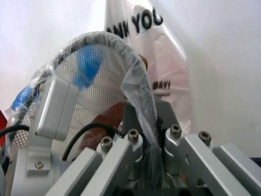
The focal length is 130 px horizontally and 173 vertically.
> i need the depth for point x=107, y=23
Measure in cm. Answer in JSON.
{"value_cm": 36.4}
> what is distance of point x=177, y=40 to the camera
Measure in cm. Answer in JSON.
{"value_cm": 32.3}
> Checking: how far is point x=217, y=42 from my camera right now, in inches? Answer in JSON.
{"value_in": 13.3}
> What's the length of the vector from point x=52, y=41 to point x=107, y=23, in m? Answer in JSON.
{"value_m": 0.231}
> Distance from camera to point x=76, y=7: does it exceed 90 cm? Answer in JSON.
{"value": false}
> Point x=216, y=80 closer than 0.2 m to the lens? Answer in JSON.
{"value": false}
